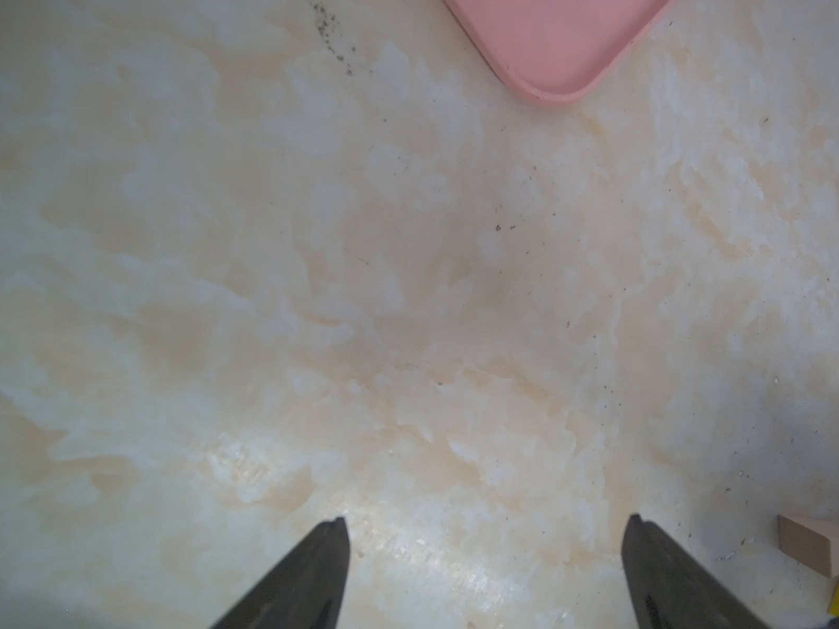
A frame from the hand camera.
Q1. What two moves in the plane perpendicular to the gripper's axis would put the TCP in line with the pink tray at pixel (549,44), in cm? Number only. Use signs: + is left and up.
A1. [-3.8, 12.4]

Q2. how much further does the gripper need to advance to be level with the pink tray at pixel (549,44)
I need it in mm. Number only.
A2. 144

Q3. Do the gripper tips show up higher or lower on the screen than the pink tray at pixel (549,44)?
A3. lower

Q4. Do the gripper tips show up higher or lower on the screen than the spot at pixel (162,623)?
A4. higher

